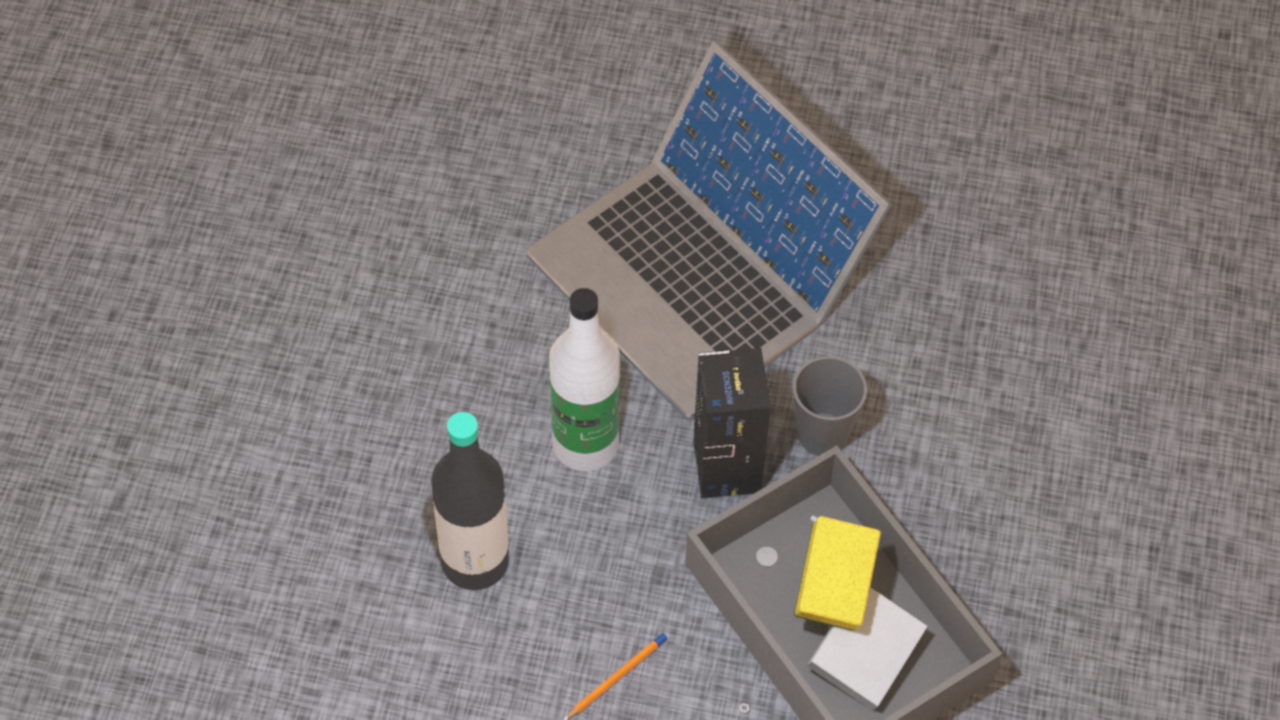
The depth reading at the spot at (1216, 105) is 3.17 metres.
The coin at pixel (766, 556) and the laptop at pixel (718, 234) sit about 0.43 metres from each other.
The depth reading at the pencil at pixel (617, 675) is 2.75 metres.
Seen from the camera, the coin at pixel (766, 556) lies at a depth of 2.83 metres.
